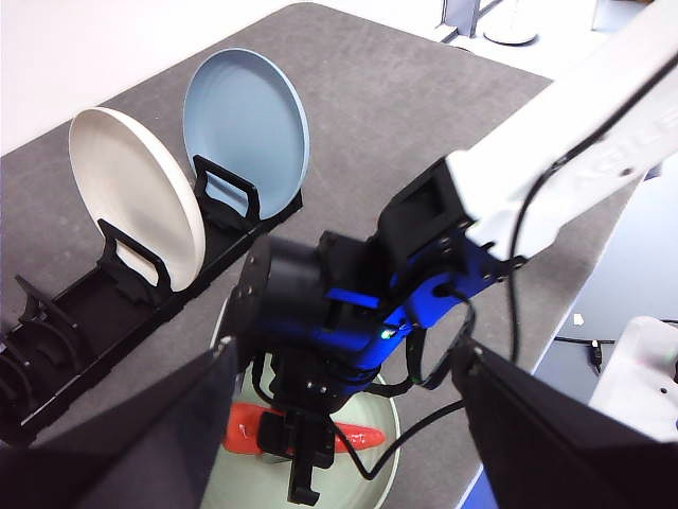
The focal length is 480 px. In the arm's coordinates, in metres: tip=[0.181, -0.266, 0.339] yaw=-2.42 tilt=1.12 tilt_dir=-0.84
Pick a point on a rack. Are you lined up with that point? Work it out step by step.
Rack: at (71, 336)
Spot straight below the gripper: below the picture
Error right in the picture ≈ -0.282 m
Error up in the picture ≈ 0.205 m
Picture right, in the arm's axes = (cos(yaw), sin(yaw)) = (cos(-2.42), sin(-2.42)) = (-0.751, -0.661)
Picture up, in the arm's axes = (-sin(yaw), cos(yaw)) = (0.661, -0.751)
Move = error right × picture right + error up × picture up = -0.282 × (-0.751, -0.661) + 0.205 × (0.661, -0.751) = (0.347, 0.032) m
New position = tip + move = (0.181, -0.266) + (0.347, 0.032) = (0.528, -0.234) m
Length of the move = √(0.347² + 0.032²) = 0.348 m
Lined up (within 0.02 m)? 0.348 ≥ 0.02, so no
